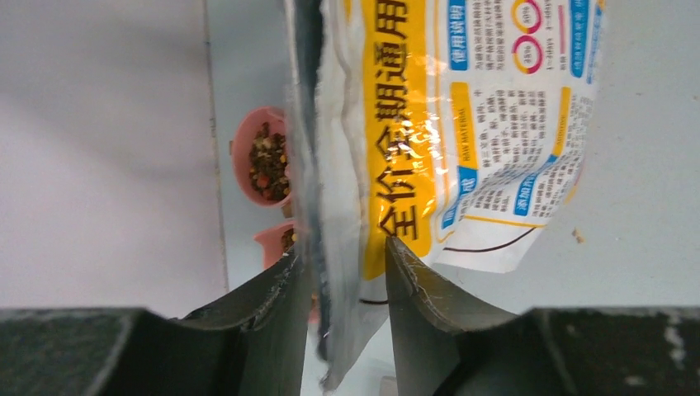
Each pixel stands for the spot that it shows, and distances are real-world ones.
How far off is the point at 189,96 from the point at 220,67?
2.82 inches

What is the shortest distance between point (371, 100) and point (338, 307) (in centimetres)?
8.2

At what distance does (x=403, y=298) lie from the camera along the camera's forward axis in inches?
3.87

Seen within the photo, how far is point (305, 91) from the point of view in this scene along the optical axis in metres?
0.12

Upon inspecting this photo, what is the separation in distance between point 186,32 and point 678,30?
24.31 inches

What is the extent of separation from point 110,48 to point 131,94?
0.06m

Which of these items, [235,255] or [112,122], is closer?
[112,122]

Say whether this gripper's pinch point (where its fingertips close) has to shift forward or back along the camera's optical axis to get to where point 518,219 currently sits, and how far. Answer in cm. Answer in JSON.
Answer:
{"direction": "forward", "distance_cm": 4.7}

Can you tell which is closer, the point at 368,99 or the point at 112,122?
the point at 368,99

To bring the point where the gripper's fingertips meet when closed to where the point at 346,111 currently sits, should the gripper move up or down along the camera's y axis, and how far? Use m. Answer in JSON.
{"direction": "up", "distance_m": 0.052}

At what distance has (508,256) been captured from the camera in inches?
7.97

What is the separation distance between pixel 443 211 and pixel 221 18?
1.808 ft

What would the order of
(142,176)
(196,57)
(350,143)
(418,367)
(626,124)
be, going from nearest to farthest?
(418,367), (350,143), (626,124), (142,176), (196,57)

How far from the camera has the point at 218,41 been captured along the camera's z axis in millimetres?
565

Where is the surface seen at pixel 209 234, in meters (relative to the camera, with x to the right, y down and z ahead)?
(-0.245, 0.062, 0.605)

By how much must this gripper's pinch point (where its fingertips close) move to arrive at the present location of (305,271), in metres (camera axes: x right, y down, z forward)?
(-0.014, 0.005, -0.030)

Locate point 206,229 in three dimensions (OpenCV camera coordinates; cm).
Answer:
(-24.7, 5.3, 60.1)

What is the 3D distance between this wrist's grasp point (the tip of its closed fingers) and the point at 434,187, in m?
0.04

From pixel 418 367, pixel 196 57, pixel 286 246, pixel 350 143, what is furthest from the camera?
pixel 196 57

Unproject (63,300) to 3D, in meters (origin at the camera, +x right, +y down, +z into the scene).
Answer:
(-0.359, 0.127, 0.438)

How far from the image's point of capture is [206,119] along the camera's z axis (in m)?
0.60

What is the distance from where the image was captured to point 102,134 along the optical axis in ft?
1.56

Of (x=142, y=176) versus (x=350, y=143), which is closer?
(x=350, y=143)

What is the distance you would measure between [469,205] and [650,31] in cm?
23.7

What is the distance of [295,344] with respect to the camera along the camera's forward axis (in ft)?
0.33

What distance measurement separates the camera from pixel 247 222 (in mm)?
563

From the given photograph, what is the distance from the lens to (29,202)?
1.351 ft
